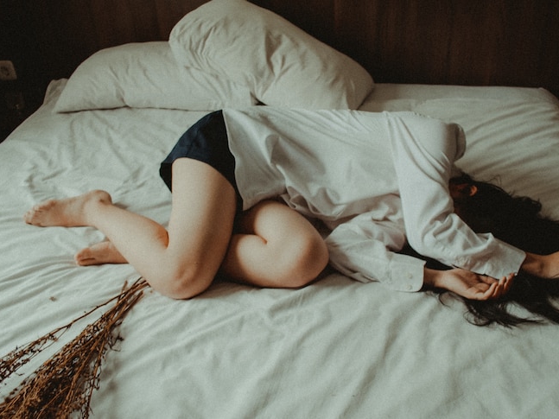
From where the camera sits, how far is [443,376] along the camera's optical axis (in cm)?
90

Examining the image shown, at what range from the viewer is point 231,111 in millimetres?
1362

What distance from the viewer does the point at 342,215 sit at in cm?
127

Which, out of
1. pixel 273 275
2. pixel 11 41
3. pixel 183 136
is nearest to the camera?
pixel 273 275

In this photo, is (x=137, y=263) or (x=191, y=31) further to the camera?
(x=191, y=31)

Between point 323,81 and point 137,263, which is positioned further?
point 323,81

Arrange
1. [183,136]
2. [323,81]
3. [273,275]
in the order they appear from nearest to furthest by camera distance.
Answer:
[273,275] → [183,136] → [323,81]

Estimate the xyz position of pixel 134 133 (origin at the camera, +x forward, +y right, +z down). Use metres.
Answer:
(1.87, -0.50, -0.27)

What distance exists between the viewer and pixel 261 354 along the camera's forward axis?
3.20 feet

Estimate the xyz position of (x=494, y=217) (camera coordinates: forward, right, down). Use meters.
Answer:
(1.25, 0.51, 0.02)

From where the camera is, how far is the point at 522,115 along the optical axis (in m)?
1.80

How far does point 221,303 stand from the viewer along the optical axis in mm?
1110

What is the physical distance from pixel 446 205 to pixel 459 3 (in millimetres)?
1267

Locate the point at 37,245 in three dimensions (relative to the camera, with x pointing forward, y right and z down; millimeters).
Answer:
(1311, -586, 88)

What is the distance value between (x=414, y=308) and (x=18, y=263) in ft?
2.93

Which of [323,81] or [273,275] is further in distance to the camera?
[323,81]

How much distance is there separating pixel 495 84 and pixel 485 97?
0.22 m

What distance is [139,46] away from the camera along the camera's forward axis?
2154mm

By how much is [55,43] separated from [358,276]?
6.22 ft

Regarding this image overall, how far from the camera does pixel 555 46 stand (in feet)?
6.66

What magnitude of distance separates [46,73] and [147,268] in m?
1.69

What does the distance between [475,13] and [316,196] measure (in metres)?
1.26

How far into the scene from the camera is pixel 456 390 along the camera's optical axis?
2.89 feet
